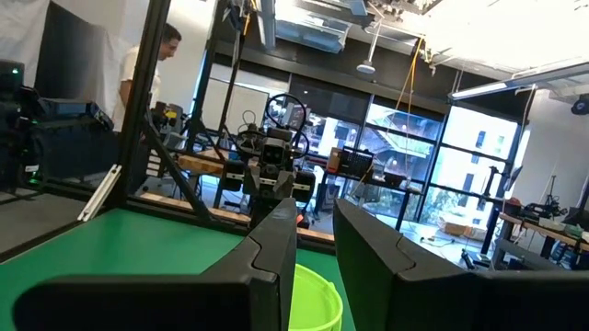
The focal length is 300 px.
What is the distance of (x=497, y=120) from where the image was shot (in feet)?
14.676

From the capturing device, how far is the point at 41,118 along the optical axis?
742 millimetres

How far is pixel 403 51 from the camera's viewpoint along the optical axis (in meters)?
4.398

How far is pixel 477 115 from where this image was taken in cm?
449.1

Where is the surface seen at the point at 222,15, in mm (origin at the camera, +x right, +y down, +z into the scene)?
(-846, -1790, 3572)

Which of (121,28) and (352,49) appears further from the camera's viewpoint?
(352,49)

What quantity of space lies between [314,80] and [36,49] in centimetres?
323.2

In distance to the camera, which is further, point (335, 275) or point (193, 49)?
point (193, 49)

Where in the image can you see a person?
(168, 43)

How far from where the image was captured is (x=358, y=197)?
4.231 m

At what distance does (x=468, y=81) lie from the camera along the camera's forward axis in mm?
4460

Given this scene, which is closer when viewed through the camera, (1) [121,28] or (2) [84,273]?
(2) [84,273]

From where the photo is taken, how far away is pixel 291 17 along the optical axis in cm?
410.7

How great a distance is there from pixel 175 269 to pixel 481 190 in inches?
197.15

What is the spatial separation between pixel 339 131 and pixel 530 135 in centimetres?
273.0

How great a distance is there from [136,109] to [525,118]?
521.3cm

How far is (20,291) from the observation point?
1.218 ft

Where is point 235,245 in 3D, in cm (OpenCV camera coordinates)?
(-13.3, 18.6, 69.1)
